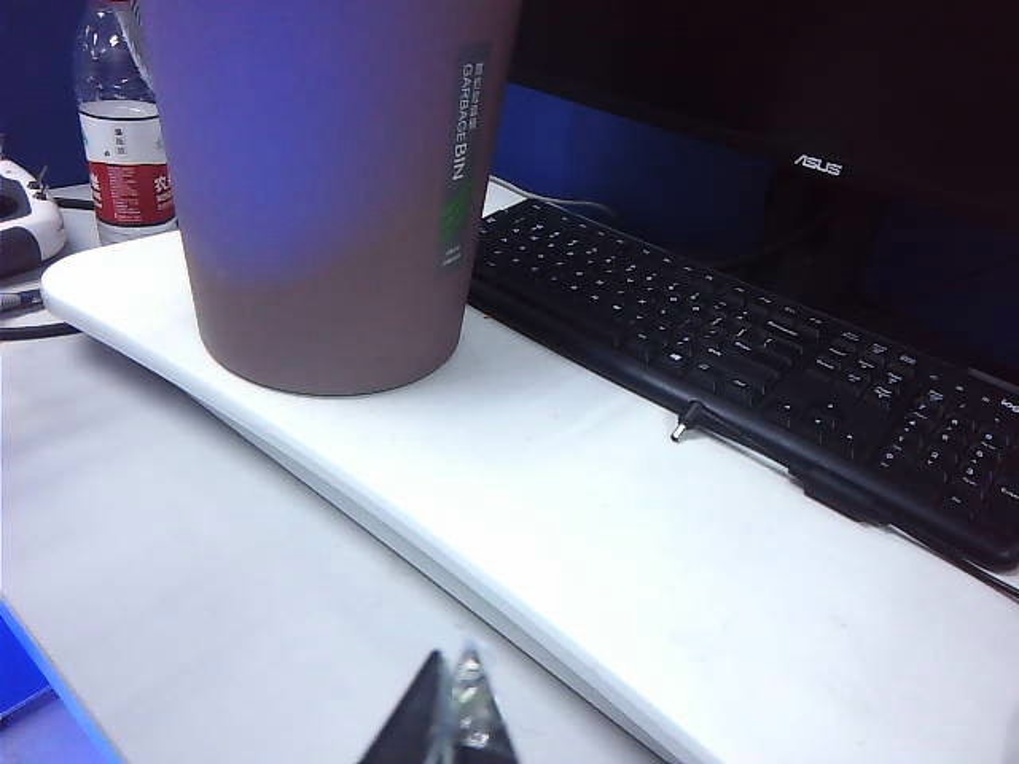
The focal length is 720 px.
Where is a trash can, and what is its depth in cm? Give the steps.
Pixel: (335, 174)
Edges: (175, 198), (484, 198)
Size in pixels = 484 − 175 = 309 px
Physical size ≈ 16.2 cm
Depth = focal length × physical size / size in pixels = 720 × 16.2 / 309 = 37.7 cm
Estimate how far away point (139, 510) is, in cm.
39.8
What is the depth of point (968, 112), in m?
0.406
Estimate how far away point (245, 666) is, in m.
0.331
